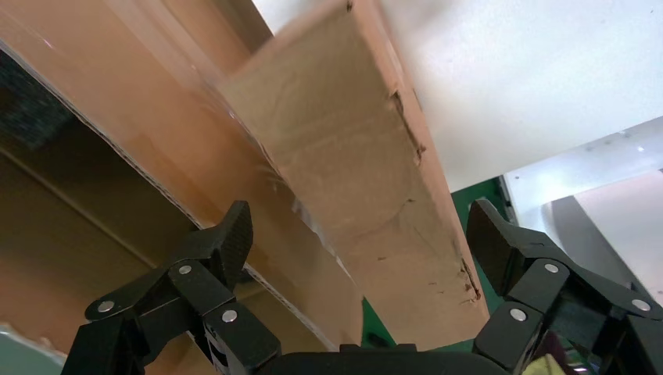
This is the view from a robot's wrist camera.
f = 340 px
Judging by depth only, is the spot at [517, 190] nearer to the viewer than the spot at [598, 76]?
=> no
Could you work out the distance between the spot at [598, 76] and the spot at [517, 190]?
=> about 52.9 centimeters
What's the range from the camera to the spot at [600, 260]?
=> about 66.5 centimeters
